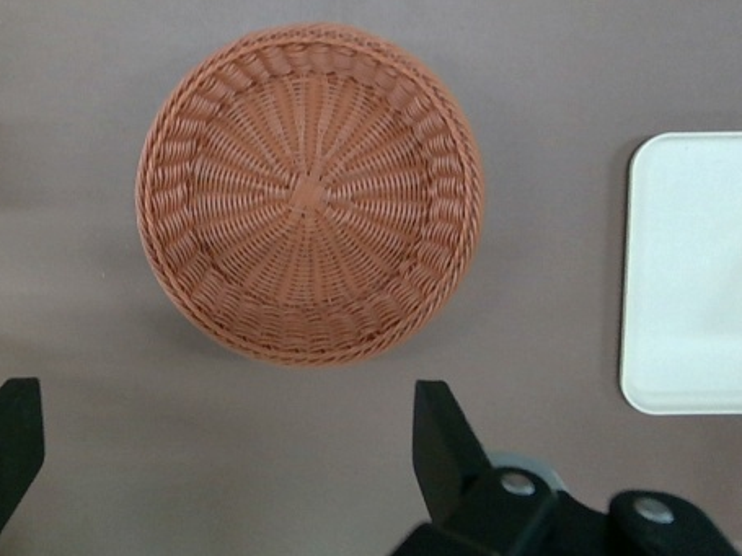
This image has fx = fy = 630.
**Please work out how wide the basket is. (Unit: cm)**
About 29.0 cm.

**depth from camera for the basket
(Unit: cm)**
About 57.3 cm.

